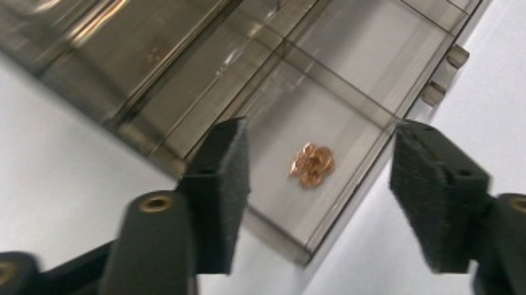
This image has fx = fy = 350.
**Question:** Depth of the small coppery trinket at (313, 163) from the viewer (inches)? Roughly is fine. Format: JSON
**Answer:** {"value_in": 7}

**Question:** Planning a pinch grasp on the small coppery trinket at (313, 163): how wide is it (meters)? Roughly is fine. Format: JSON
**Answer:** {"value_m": 0.02}

